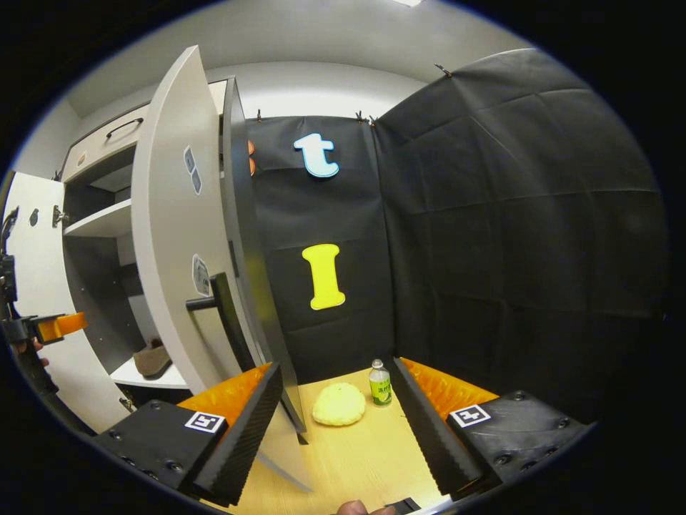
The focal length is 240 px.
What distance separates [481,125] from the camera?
554mm

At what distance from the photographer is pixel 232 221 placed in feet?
1.13

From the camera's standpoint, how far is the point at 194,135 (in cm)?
19.8

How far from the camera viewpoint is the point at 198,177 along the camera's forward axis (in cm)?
21.9

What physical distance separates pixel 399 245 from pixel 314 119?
0.92 meters

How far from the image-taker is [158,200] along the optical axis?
0.12m

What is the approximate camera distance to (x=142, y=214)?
10.3 centimetres

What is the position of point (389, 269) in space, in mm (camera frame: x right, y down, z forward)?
(246, 69, 1184)

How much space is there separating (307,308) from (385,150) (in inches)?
39.14

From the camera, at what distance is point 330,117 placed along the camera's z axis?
3.599 feet

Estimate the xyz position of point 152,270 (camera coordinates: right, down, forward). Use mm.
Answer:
(-120, 9, 108)

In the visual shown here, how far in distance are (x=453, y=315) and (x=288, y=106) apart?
4.849ft

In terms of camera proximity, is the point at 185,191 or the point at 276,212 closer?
the point at 185,191

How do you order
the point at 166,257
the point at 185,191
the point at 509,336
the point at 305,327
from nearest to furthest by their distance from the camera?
the point at 166,257 < the point at 185,191 < the point at 509,336 < the point at 305,327

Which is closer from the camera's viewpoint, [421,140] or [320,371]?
[421,140]

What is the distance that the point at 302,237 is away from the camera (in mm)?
1029

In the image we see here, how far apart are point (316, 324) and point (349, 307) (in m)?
0.18

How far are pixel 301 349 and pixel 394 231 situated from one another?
2.624 feet

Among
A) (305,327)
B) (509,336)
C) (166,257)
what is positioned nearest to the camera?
(166,257)

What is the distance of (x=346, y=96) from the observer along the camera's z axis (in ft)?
3.79

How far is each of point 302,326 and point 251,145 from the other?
3.382 ft

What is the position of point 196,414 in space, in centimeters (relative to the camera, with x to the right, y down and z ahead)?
(-5.9, 7.3, 5.7)
